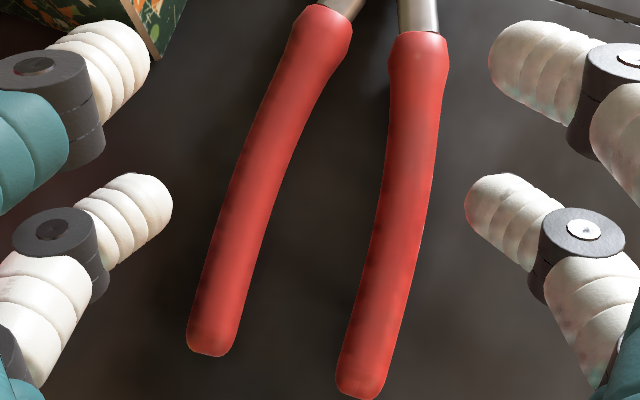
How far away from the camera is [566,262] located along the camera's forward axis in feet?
0.39

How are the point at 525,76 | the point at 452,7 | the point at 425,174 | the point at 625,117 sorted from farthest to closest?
the point at 452,7
the point at 425,174
the point at 525,76
the point at 625,117

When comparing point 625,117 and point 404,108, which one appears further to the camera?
point 404,108

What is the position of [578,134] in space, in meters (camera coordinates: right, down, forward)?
(0.046, -0.012, 0.107)

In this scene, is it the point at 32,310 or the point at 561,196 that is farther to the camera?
the point at 561,196

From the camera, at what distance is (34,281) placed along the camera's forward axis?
0.11 metres

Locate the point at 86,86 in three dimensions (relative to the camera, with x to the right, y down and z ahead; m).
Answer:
(-0.039, -0.019, 0.102)

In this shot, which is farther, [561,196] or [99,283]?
[561,196]

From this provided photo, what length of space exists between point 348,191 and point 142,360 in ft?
0.24

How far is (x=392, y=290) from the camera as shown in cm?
15.6

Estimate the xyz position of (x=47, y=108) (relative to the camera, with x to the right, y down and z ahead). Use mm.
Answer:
(-43, -14, 95)

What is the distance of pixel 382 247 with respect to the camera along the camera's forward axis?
15.9 centimetres

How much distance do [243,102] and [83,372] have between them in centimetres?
8.8

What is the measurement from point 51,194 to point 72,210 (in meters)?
0.05

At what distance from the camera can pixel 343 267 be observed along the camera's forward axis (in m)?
0.17

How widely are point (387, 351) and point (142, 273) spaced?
0.234 feet

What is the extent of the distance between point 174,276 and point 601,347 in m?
0.11

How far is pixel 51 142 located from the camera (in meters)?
0.10

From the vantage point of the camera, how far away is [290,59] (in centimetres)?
17.0

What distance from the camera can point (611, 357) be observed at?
101mm

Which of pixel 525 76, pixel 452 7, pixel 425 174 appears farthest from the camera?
pixel 452 7

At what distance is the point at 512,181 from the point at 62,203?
0.12 m

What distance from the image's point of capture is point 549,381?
0.16m
